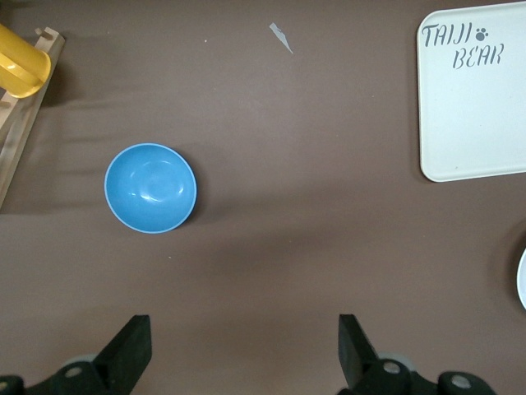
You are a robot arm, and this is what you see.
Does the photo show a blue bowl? Yes
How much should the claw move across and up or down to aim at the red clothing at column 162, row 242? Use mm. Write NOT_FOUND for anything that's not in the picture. NOT_FOUND
